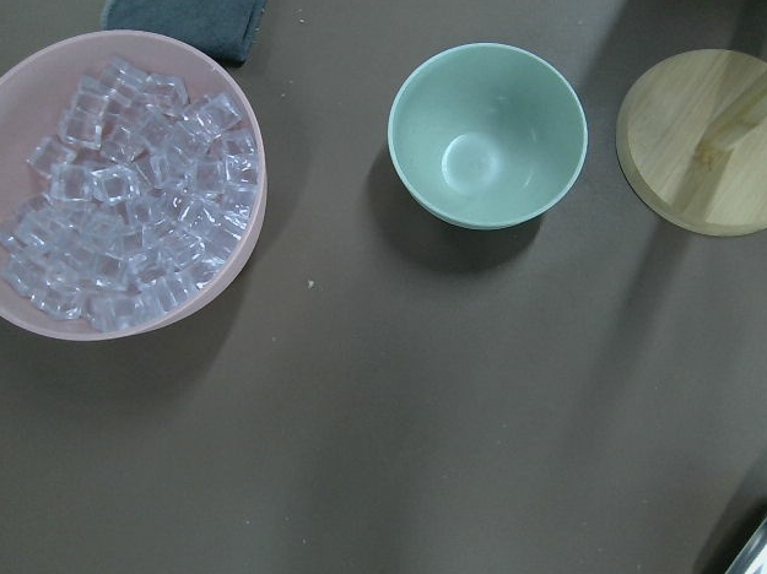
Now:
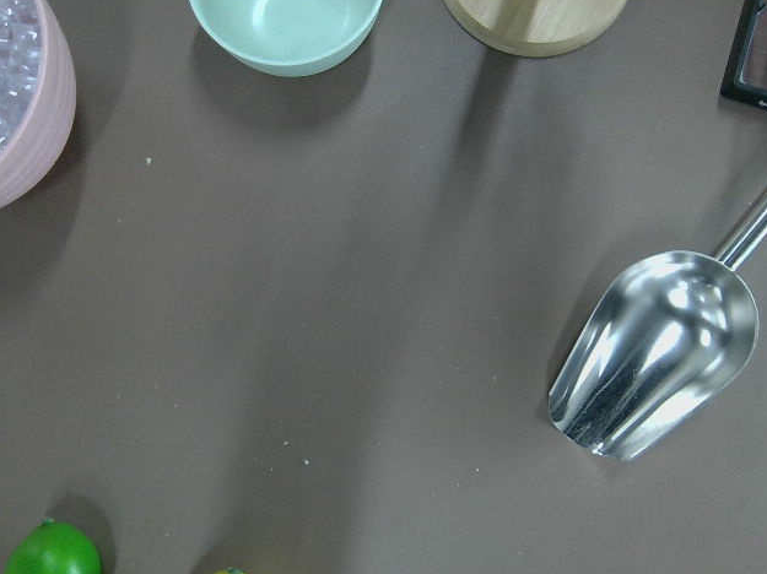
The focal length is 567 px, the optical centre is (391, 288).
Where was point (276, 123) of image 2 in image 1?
[441, 264]
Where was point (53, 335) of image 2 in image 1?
[192, 447]
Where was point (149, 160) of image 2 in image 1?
[311, 283]
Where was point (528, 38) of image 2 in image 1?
[706, 218]
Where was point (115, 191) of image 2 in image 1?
[275, 309]
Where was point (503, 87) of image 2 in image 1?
[673, 261]
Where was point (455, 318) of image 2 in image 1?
[604, 495]
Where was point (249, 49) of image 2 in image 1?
[430, 193]
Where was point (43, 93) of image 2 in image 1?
[251, 230]
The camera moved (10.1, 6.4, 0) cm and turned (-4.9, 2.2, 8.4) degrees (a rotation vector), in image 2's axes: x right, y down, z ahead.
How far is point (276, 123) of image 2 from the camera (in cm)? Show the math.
Match in image 1: (441, 264)
Lens distortion: small
With the camera's turn undone = (441, 264) rotated by (4.9, -2.2, -8.4) degrees = (412, 210)
Parallax in x = 412 − 276 = 136 px
Pixels from centre = 412 − 391 = 21 px
Depth = (focal length × move right − pixels from centre × move ahead) ÷ parallax = (567 × 10.1 − 21 × 0) ÷ 136 = (5726.7 − 0) ÷ 136 = 5726.7 ÷ 136 = 42.1 cm
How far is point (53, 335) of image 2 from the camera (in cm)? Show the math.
Match in image 1: (192, 447)
Lens distortion: small
With the camera's turn undone = (192, 447) rotated by (4.9, -2.2, -8.4) degrees = (194, 426)
Parallax in x = 194 − 53 = 141 px
Pixels from centre = 194 − 391 = -197 px
Depth = (focal length × move right − pixels from centre × move ahead) ÷ parallax = (567 × 10.1 − (-197) × 0) ÷ 141 = (5726.7 − 0) ÷ 141 = 5726.7 ÷ 141 = 40.6 cm
